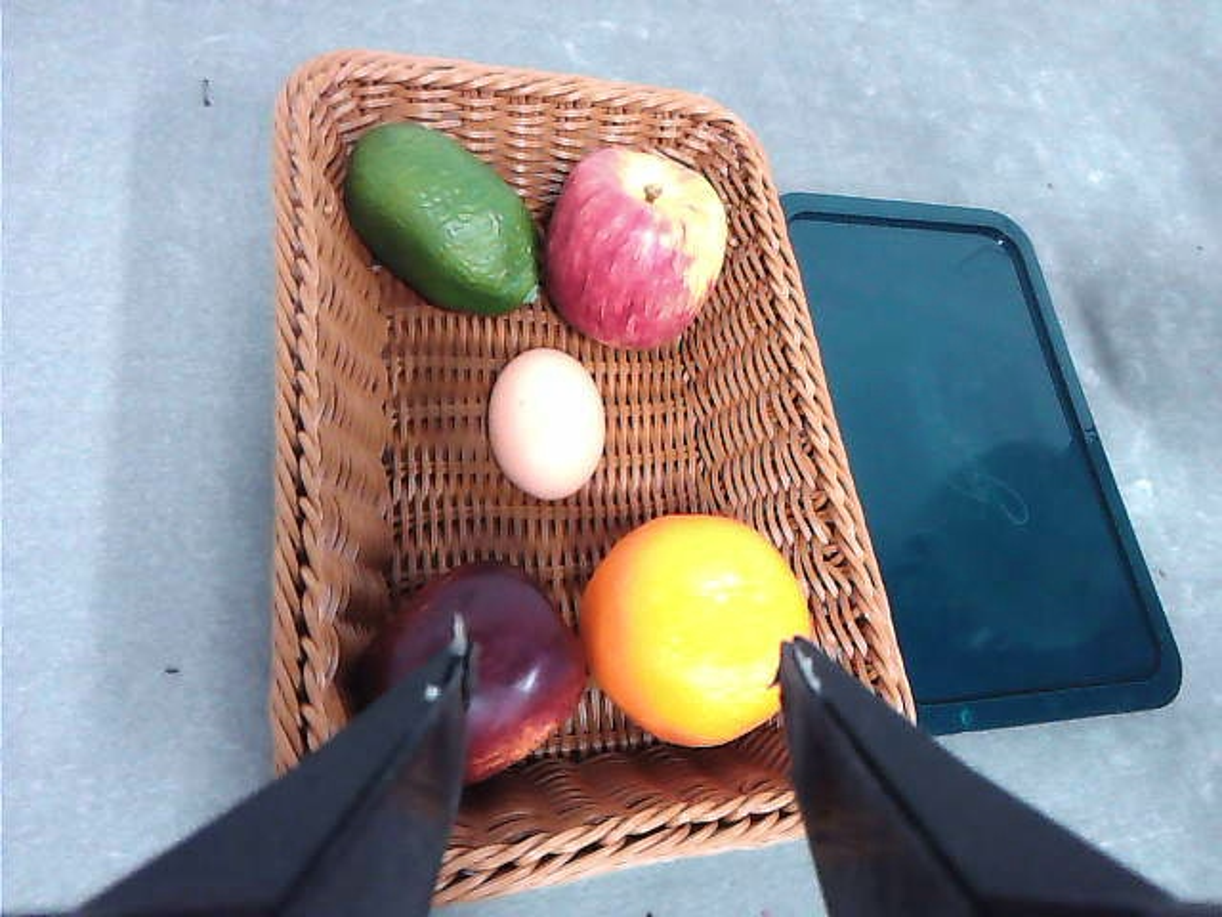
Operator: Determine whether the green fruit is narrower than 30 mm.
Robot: No
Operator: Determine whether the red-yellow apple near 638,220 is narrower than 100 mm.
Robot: Yes
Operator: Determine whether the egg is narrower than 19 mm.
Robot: No
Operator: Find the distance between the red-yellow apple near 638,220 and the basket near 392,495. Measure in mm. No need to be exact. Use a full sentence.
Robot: The distance from the red-yellow apple near 638,220 to the basket near 392,495 is 137 mm.
